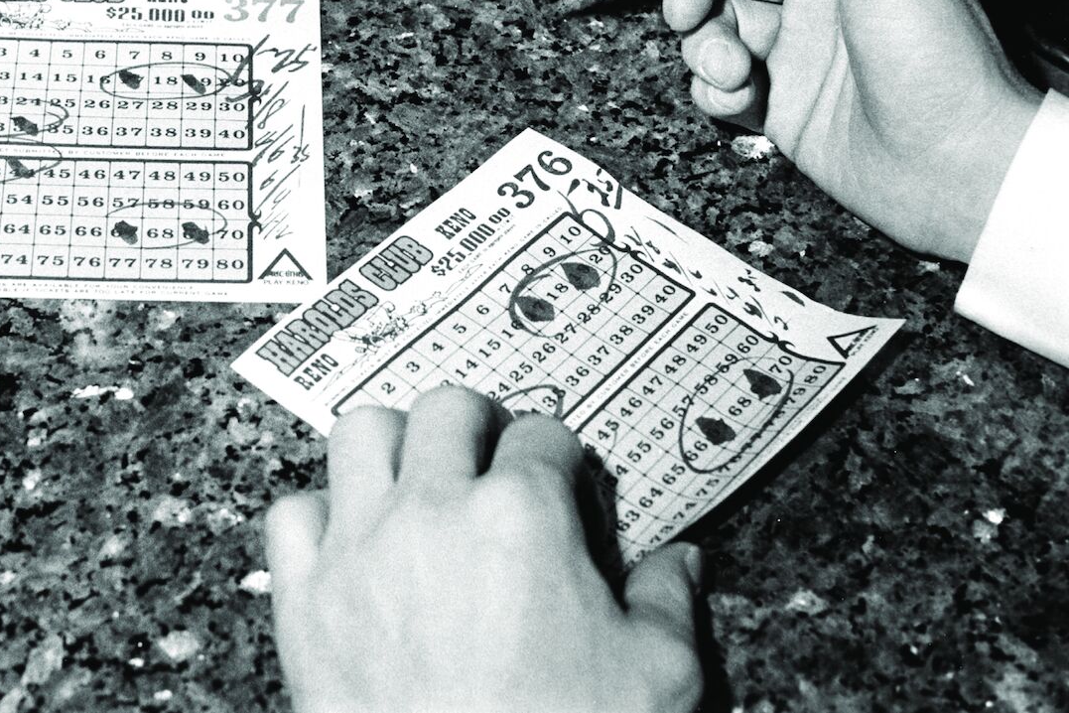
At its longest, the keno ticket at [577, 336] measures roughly 0.155 m.
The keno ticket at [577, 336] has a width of 0.108 m.
